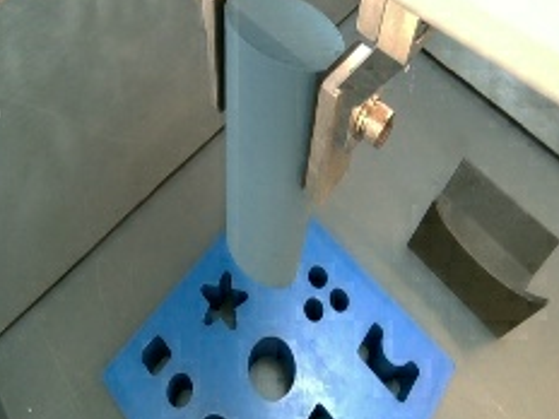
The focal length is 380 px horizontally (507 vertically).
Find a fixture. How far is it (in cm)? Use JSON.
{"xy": [485, 242], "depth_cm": 44.0}
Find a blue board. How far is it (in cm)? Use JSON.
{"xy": [287, 369], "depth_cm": 37.8}
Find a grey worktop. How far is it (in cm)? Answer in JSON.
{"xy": [71, 114], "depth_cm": 40.3}
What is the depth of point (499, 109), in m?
0.531
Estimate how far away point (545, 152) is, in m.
0.506
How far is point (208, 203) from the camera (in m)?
0.462
